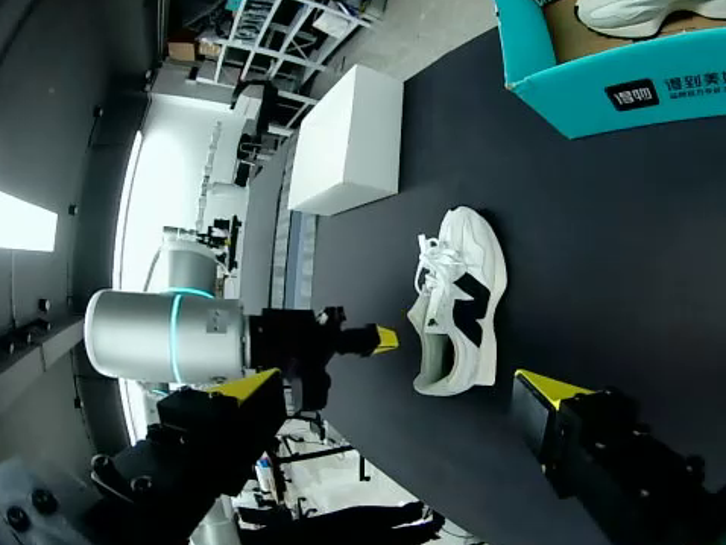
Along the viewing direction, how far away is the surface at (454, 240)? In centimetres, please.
The surface at (454, 240) sits about 45.9 centimetres away.
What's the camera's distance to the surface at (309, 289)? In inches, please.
Estimated at 44.9 inches.
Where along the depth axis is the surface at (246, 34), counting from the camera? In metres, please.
About 2.846 metres.
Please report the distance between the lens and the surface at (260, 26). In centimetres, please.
275.0 centimetres.
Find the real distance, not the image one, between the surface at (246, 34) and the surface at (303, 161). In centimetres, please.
roughly 343.3 centimetres
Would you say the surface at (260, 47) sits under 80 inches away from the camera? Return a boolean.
false
